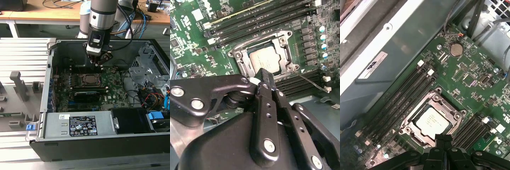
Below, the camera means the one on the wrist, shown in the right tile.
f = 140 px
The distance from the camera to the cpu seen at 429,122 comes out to 22.9 centimetres.
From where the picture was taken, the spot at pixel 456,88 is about 23.3 centimetres away.
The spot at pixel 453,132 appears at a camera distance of 23.6 centimetres.
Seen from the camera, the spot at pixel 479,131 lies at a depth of 22.9 centimetres.
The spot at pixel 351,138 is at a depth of 24.7 centimetres.
